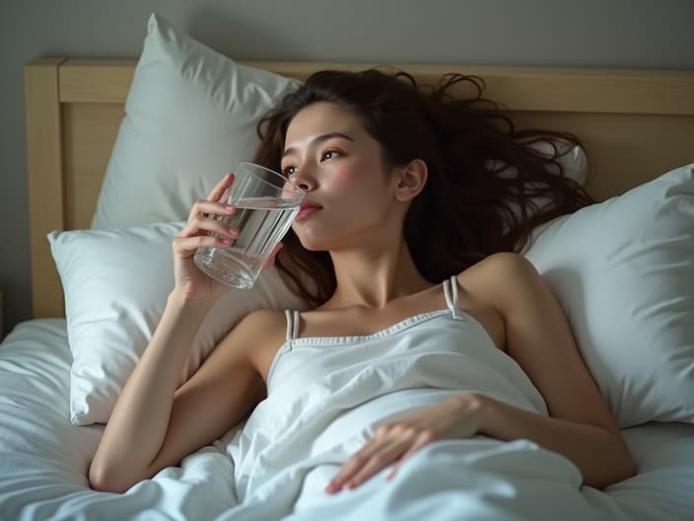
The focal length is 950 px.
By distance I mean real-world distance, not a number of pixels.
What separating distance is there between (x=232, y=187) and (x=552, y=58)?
42.1 inches

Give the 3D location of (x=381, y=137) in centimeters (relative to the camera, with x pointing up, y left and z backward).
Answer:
(23, -6, -176)

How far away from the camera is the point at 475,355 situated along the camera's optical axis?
1.55 m

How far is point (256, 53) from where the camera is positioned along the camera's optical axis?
2248mm

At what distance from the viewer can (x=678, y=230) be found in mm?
1739

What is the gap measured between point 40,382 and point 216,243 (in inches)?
21.6

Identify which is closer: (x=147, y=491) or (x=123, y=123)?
(x=147, y=491)

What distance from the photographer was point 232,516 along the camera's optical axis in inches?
49.9

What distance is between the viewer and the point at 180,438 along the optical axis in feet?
5.19

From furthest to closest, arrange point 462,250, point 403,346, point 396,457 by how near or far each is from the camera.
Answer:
point 462,250 > point 403,346 > point 396,457

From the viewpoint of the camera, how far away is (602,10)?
220 cm

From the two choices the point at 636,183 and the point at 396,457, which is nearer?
the point at 396,457

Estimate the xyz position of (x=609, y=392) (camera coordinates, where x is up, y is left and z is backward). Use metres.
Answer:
(-0.23, -0.46, -1.67)

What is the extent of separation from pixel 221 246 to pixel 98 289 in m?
0.44

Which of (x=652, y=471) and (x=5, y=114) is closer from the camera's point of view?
(x=652, y=471)

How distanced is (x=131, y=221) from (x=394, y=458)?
97cm

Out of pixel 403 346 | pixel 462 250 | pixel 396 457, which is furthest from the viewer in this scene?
pixel 462 250

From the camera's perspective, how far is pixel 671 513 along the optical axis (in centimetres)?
137

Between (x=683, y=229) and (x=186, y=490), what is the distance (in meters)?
1.00

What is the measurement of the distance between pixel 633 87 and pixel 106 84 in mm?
1188

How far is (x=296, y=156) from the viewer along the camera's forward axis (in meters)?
1.71

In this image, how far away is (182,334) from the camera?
5.23 ft

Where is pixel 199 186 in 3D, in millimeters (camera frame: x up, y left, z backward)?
(156, 312, -2006)
